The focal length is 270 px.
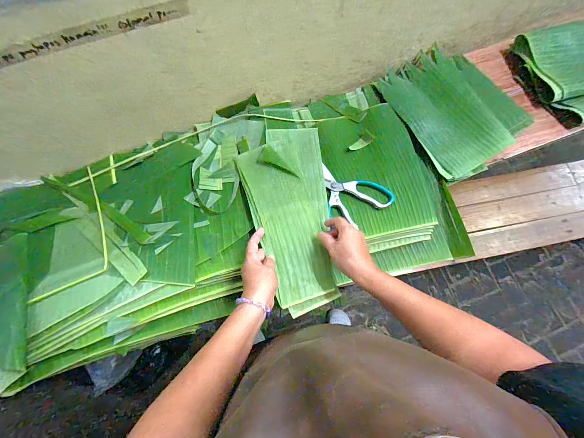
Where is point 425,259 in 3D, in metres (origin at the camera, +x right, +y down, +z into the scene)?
(0.292, 0.088, 0.597)

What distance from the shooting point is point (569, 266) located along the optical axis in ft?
4.435

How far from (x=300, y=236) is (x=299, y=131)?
253 millimetres

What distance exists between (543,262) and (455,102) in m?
1.188

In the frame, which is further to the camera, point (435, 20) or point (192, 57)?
point (435, 20)

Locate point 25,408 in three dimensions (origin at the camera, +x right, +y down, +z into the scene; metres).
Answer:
(-0.476, 0.340, 0.489)

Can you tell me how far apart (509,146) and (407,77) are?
28.9 cm

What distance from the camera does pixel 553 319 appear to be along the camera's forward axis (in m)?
1.249

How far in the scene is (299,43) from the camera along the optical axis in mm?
538

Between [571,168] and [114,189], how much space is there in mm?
1459

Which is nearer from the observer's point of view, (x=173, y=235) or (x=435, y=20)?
(x=173, y=235)

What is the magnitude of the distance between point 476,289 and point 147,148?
1497 millimetres

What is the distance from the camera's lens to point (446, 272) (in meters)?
1.334

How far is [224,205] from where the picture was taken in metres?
0.574

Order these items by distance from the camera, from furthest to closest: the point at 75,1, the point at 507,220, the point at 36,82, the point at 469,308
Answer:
the point at 469,308 > the point at 507,220 > the point at 36,82 > the point at 75,1

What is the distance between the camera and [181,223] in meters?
0.538

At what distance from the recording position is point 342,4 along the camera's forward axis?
1.608ft

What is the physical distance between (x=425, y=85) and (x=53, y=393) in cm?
102.9

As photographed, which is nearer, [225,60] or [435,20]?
[225,60]

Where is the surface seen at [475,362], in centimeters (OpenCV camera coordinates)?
(22.1, 17.2, 32.9)

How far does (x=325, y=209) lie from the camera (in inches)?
22.91

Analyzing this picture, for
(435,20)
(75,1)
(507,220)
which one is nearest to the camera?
(75,1)

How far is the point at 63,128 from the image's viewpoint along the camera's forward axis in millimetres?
588
